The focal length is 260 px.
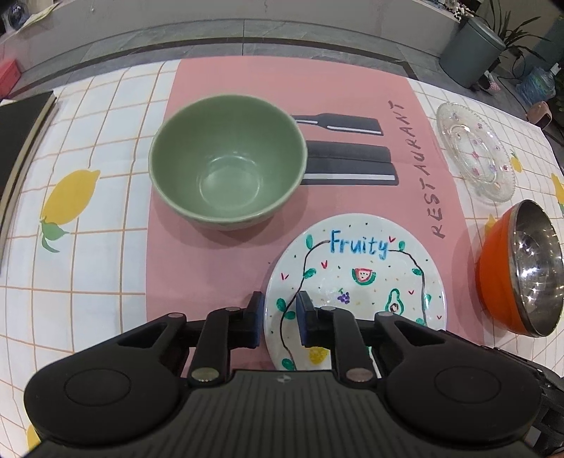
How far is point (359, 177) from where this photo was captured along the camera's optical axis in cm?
21.9

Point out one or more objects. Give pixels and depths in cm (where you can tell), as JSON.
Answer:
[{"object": "shiny metal bowl", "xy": [520, 268]}, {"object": "pink mat", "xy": [226, 253], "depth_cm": 18.3}, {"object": "painted plate", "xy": [356, 277], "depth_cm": 18.1}, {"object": "white tablecloth", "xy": [88, 226], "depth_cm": 17.2}, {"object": "clear glass plate", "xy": [475, 151]}, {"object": "green bowl", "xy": [227, 162], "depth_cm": 19.4}]

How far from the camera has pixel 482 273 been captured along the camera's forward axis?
0.607 feet

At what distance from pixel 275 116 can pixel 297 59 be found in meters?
0.164

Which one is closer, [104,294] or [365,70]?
[104,294]

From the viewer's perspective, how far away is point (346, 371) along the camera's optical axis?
0.061m

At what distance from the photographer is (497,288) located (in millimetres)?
160

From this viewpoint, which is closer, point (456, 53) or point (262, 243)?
point (262, 243)

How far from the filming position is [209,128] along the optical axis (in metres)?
0.171

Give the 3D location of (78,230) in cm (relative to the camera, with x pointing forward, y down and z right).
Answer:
(16.9, -0.4, -16.9)

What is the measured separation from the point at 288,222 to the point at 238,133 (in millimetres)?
76

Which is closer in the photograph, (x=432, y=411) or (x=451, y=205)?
(x=432, y=411)

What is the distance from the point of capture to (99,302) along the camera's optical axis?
0.157 meters

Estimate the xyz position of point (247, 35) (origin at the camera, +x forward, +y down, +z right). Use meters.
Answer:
(0.867, -0.850, -0.150)

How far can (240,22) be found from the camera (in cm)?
89.7

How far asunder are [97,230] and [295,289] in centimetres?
16.1

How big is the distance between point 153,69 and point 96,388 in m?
0.313

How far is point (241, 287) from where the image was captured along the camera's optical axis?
17.8 centimetres
